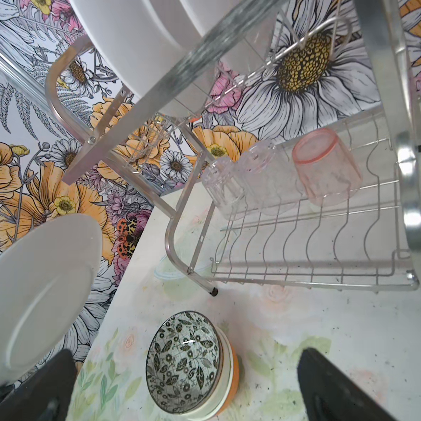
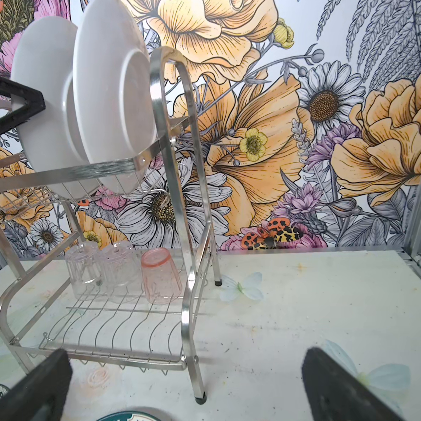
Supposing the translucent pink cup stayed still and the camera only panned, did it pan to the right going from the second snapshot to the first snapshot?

No

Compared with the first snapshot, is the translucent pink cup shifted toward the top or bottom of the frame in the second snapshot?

Bottom

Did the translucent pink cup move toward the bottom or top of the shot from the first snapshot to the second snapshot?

Bottom

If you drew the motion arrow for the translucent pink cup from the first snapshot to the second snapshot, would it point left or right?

Left

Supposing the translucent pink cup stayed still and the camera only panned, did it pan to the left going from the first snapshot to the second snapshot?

No

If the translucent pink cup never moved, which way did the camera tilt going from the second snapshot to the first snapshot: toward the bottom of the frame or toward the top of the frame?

Toward the bottom of the frame

